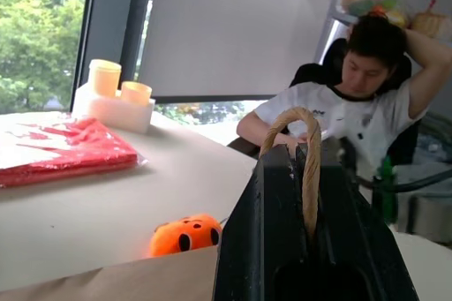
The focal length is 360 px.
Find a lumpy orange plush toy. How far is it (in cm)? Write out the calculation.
Pixel: (199, 230)
Edge pixels: (181, 219), (187, 250)
Size in pixels = sqrt((187 - 181)^2 + (250 - 219)^2) = 32 px
Physical size: about 3.4 cm
Depth = focal length * physical size / size in pixels = 360 * 3.4 / 32 = 38.2 cm
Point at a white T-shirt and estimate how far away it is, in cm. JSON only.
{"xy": [372, 124], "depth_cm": 105.6}
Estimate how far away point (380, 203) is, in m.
0.340
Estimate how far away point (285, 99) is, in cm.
115.8
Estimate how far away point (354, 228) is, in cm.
6.4
